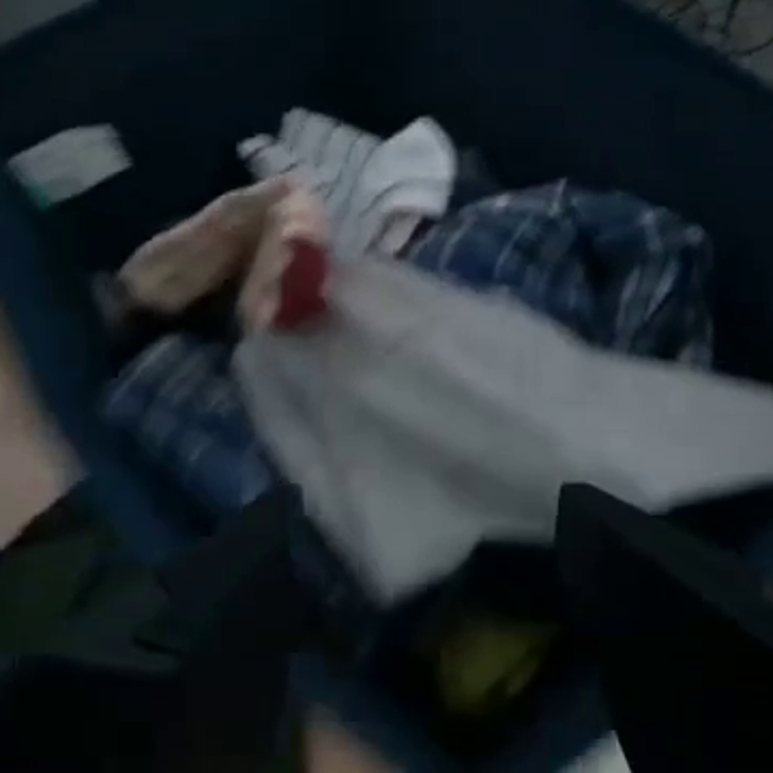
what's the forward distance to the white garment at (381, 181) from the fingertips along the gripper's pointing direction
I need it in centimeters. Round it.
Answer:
Around 30 centimeters forward.
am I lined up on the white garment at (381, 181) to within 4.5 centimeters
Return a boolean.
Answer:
True
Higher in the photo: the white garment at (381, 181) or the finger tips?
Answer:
In the photo, the white garment at (381, 181) appears higher than the finger tips.
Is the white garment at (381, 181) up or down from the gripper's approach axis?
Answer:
You'd move up.
